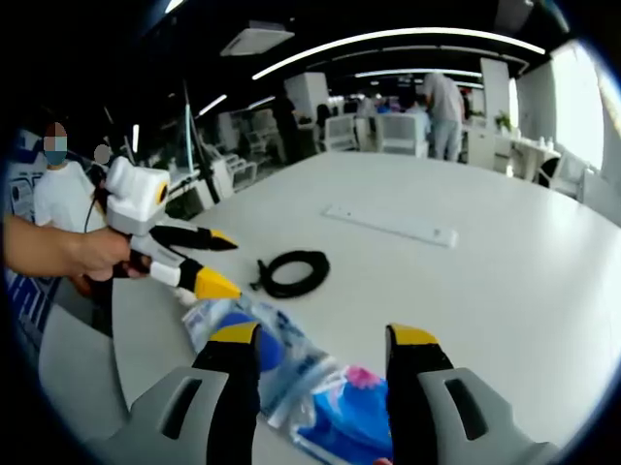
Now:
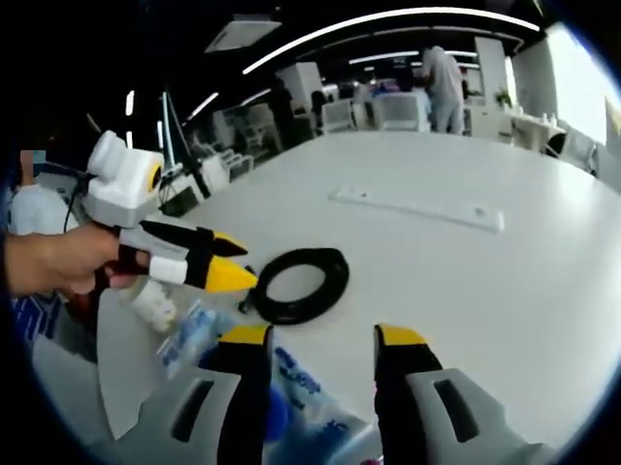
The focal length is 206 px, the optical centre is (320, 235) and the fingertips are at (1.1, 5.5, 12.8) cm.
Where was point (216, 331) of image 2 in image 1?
[235, 302]
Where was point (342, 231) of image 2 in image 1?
[328, 240]
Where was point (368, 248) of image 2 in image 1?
[346, 253]
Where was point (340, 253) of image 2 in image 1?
[324, 255]
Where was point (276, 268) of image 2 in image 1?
[279, 262]
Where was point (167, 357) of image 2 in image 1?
[193, 322]
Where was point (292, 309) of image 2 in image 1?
[289, 289]
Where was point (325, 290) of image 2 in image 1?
[312, 277]
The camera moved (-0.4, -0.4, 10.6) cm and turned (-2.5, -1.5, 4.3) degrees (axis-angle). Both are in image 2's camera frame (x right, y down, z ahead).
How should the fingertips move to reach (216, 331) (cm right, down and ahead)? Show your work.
Same point in image 1: (235, 302)
Lens distortion: too large to triangulate
Estimated depth: about 17.9 cm
Right of the camera: about -10.9 cm
Down from the camera: about 10.1 cm
Offset = (right, down, depth) - fingertips = (-10.9, 10.1, 17.9) - (1.1, 5.5, 12.8) = (-12.0, 4.6, 5.1) cm
Between the fingers? no
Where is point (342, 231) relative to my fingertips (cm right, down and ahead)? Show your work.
Same point in image 1: (328, 240)
Lens distortion: small
With the camera's turn undone = (328, 240) rotated by (2.5, 1.5, -4.3) degrees = (333, 230)
Shift in x = 333 - 342 = -9 px, too small to triangulate
Estimated depth: about 28.3 cm
Right of the camera: about 3.0 cm
Down from the camera: about -0.7 cm
Offset = (right, down, depth) - fingertips = (3.0, -0.7, 28.3) - (1.1, 5.5, 12.8) = (1.9, -6.2, 15.5) cm
Between the fingers? no
